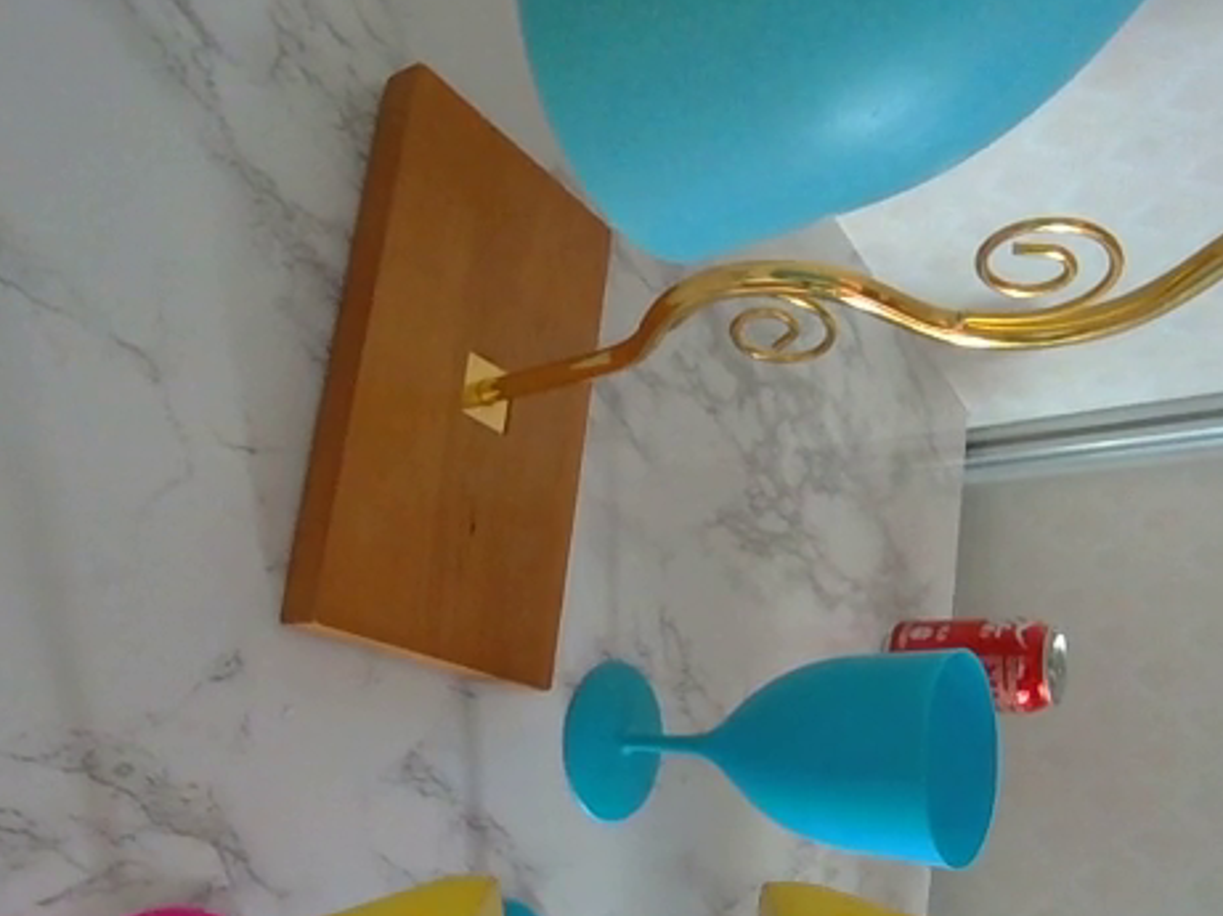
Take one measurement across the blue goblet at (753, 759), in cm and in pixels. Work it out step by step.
True span ≈ 18.2 cm
Opposite edges: (566, 759), (996, 759)
Apparent span = 996 − 566 = 430 px
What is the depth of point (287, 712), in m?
0.347
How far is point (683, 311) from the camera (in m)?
0.321
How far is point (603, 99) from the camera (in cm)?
18.4
